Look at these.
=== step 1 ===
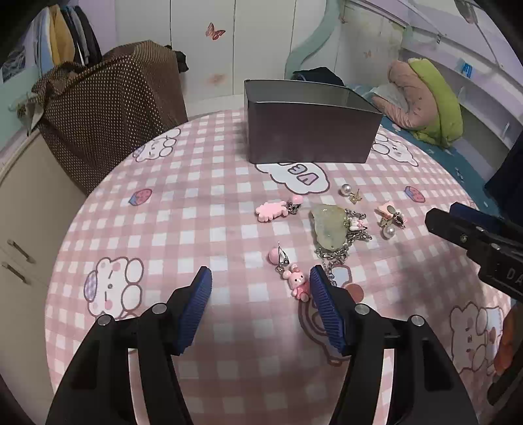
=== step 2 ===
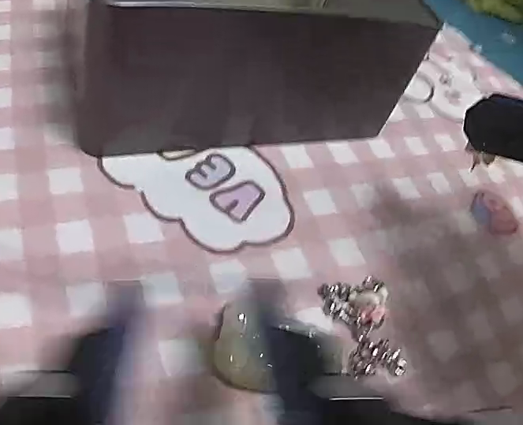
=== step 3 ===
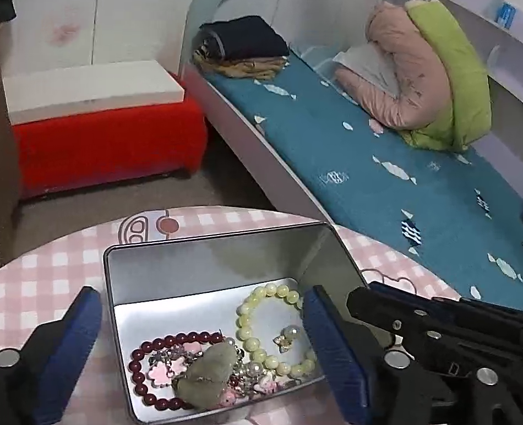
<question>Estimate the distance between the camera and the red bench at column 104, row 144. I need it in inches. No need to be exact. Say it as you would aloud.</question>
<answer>forty-one inches</answer>
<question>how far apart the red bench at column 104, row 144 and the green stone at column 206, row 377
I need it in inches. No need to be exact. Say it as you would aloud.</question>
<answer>forty-one inches</answer>
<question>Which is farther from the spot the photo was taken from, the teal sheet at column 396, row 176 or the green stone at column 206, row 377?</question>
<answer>the teal sheet</answer>
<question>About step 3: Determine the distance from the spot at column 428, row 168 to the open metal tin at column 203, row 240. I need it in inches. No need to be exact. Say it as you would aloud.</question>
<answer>forty-seven inches</answer>
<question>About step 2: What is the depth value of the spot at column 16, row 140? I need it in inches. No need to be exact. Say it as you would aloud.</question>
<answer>seven inches</answer>
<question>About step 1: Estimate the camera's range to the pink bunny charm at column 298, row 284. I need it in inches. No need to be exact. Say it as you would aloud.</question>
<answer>five inches</answer>
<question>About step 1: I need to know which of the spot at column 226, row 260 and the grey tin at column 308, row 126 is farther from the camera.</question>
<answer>the grey tin at column 308, row 126</answer>
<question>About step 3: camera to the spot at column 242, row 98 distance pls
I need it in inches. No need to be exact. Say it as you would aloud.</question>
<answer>forty-four inches</answer>
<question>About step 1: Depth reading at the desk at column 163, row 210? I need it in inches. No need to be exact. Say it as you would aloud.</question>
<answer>seven inches</answer>
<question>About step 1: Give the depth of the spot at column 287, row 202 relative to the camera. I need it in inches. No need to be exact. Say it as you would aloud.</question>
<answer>seven inches</answer>
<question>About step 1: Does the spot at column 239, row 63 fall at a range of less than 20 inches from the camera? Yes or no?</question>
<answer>no</answer>
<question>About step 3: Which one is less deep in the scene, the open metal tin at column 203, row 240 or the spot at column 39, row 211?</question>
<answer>the open metal tin at column 203, row 240</answer>
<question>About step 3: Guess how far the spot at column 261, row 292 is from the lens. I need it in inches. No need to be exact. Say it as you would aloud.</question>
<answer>ten inches</answer>
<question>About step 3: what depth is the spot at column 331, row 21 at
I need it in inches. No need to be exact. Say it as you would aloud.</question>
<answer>sixty-three inches</answer>
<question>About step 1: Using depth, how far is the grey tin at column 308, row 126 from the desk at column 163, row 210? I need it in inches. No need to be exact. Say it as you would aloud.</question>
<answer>six inches</answer>
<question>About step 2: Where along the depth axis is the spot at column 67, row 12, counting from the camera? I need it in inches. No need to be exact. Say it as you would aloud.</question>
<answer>nine inches</answer>
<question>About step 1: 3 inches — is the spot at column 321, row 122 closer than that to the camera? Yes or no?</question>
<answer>no</answer>
